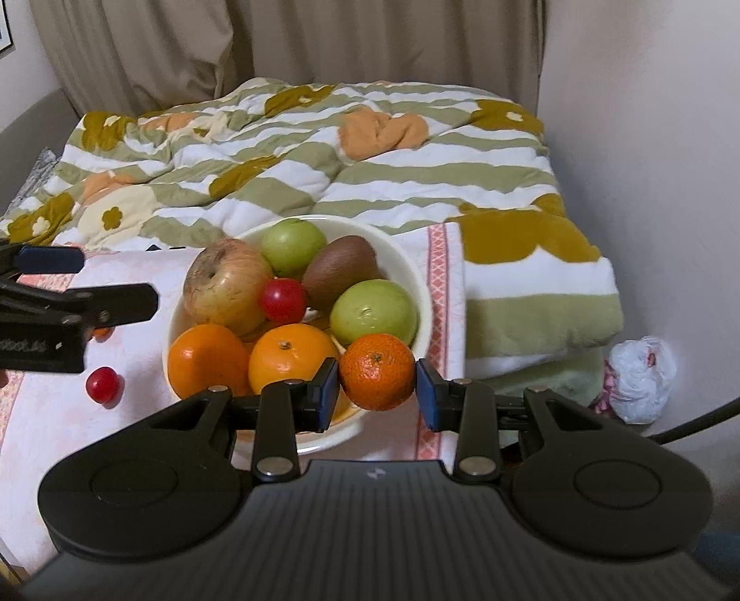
> Estimate how far from the lens the kiwi at <342, 271> is.
A: 117 millimetres B: 236 millimetres C: 479 millimetres D: 972 millimetres
B
> distance camera the mandarin at <377, 372>
A: 131 millimetres B: 237 millimetres C: 72 millimetres D: 40 millimetres
A
> quick q: the white plastic bag at <641, 379> under 700 millimetres from the cam?
A: No B: Yes
B
> What depth would a depth sensor at the camera report for the cream bowl at <419, 282>?
A: 955 millimetres B: 241 millimetres C: 381 millimetres D: 604 millimetres
B
> How far does the camera sit from the blotchy apple at <225, 285>?
A: 216 millimetres B: 393 millimetres
A
> Depth of the crumpled quilt at <324, 162> from the viewer?
A: 180 millimetres B: 1394 millimetres C: 356 millimetres D: 705 millimetres
D
> Of the spot at <490, 156> and the small red fruit at <283, 301>, which is a longer way from the camera?
A: the spot at <490, 156> B: the small red fruit at <283, 301>
A
